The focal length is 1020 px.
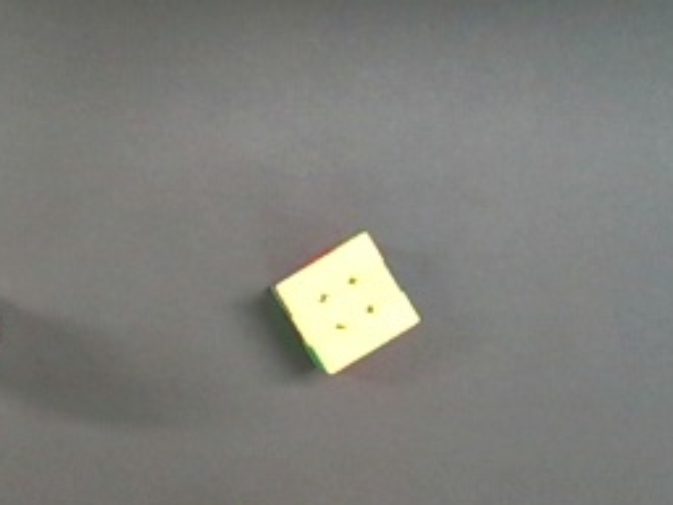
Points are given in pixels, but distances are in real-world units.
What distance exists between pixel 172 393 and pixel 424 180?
19.5 centimetres

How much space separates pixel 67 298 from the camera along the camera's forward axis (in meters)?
0.588

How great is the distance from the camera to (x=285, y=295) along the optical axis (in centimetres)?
55.8

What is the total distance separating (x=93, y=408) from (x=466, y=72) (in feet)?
0.969

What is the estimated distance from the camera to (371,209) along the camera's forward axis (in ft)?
2.030

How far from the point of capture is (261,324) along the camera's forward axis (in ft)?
1.990

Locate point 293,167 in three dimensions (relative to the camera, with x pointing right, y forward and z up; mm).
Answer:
(-27, 613, 49)

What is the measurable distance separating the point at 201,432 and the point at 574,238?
0.248 metres

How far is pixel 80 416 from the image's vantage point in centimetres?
58.7

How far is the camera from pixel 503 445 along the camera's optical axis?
2.054 feet

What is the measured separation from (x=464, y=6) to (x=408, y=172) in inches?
3.93

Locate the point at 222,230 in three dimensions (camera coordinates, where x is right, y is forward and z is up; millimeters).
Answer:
(-68, 605, 13)

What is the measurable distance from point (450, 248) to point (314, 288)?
103mm

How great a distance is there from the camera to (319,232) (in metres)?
0.614

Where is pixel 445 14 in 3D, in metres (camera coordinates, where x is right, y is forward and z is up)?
(0.060, 0.629, 0.136)

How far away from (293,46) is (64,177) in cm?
15.4

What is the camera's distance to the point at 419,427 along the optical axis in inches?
24.36

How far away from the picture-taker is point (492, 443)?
2.051 feet
